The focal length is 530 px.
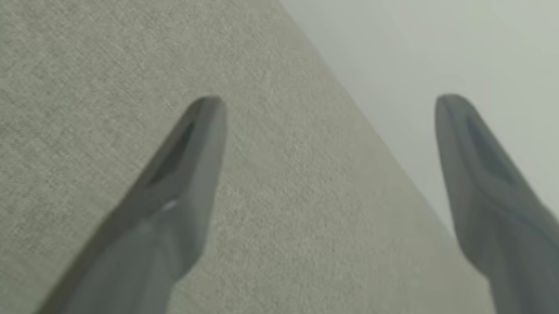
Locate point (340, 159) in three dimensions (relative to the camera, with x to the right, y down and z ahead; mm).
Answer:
(47, 2, 411)

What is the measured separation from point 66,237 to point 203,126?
0.129 m

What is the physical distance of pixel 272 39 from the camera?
1.285 feet

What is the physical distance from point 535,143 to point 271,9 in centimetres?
51.0

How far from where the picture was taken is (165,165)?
0.302 ft

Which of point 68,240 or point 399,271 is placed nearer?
point 68,240

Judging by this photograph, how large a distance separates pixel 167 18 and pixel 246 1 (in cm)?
10.6

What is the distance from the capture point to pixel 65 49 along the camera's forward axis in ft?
0.754

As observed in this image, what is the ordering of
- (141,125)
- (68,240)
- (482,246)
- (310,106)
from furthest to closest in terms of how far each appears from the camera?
(310,106) > (141,125) > (68,240) > (482,246)

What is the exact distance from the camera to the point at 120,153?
0.778 ft

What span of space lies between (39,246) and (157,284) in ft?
0.438

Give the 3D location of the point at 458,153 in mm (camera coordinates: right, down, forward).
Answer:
(30, 0, 87)

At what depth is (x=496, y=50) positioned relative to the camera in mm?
646

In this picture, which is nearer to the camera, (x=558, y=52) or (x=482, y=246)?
(x=482, y=246)

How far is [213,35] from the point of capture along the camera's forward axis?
12.83 inches

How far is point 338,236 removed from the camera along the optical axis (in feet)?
1.192

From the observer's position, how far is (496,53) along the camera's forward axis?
0.648 m

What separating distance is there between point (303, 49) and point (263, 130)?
131 millimetres

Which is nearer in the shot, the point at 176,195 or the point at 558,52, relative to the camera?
the point at 176,195

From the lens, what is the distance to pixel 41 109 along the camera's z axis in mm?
213

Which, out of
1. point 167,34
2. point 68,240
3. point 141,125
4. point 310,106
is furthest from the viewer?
point 310,106

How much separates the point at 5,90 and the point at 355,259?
0.244 m

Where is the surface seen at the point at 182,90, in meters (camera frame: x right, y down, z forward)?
(-0.050, -0.035, 0.282)
